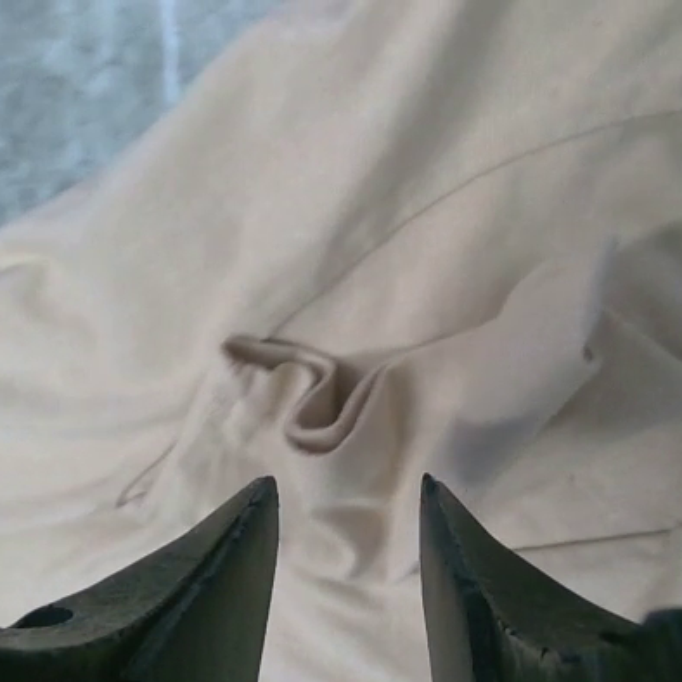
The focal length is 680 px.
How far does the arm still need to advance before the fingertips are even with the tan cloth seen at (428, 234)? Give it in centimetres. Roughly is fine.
The fingertips would draw level with the tan cloth seen at (428, 234) after a forward move of 7 cm.
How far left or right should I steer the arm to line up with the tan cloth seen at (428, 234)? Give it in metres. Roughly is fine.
The left-right offset of the tan cloth seen at (428, 234) with respect to the end effector is 0.02 m right.
